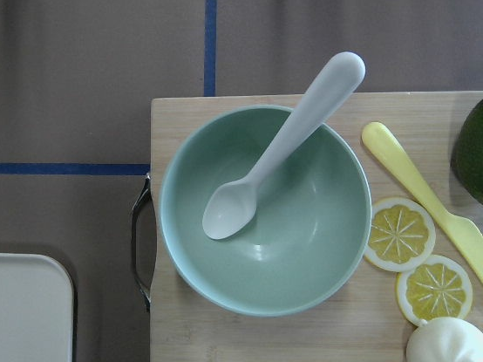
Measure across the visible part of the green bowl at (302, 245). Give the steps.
Physical size ≈ 13.4 cm
Edge pixels: (265, 105), (265, 316)
Size in pixels = 316 − 105 = 211 px
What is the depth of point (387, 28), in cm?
34.2
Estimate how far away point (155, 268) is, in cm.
33.6
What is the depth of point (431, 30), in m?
0.34
